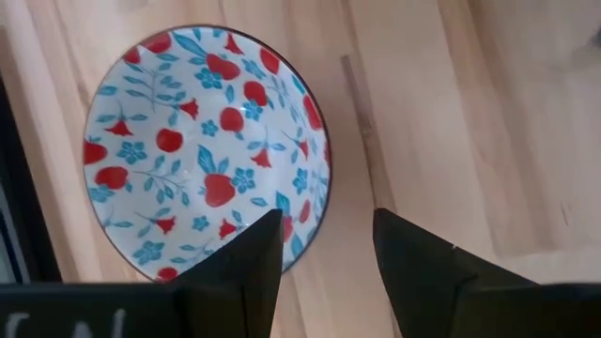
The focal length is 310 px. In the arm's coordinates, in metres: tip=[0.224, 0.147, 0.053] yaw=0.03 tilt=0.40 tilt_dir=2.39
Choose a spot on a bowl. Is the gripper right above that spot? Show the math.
Bowl: at (208, 145)
Spot straight below the gripper: (354, 198)
Offset right in the image ~ -0.080 m
Offset up in the image ~ 0.030 m
Image right, in the arm's axes = (cos(yaw), sin(yaw)) = (cos(0.03), sin(0.03)) = (1.000, 0.030)
Image up, in the arm's axes = (-sin(yaw), cos(yaw)) = (-0.030, 1.000)
Move = offset right * image right + offset up * image up = -0.080 * (1.000, 0.030) + 0.030 * (-0.030, 1.000) = (-0.081, 0.028) m
Target = tip + move = (0.224, 0.147) + (-0.081, 0.028) = (0.143, 0.175) m
Distance to move = sqrt((-0.081)**2 + 0.028**2) = 0.086 m
Lined up (within 0.02 m)? 0.086 >= 0.02, so no
